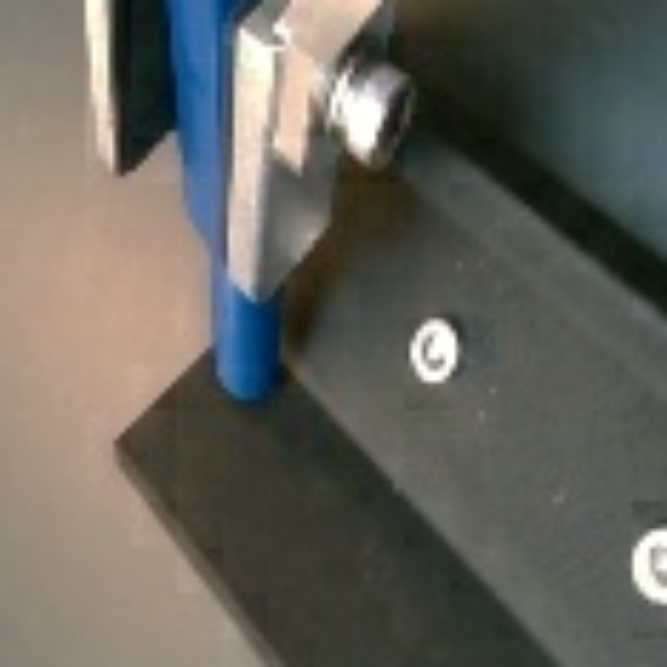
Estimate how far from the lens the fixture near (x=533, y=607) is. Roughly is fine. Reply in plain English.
The fixture near (x=533, y=607) sits 18 cm from the camera.
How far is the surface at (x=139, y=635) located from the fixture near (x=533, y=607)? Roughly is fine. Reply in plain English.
The distance of the surface at (x=139, y=635) from the fixture near (x=533, y=607) is about 12 cm.
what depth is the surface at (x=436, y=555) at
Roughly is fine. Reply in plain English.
The distance from the camera to the surface at (x=436, y=555) comes out to 19 cm.
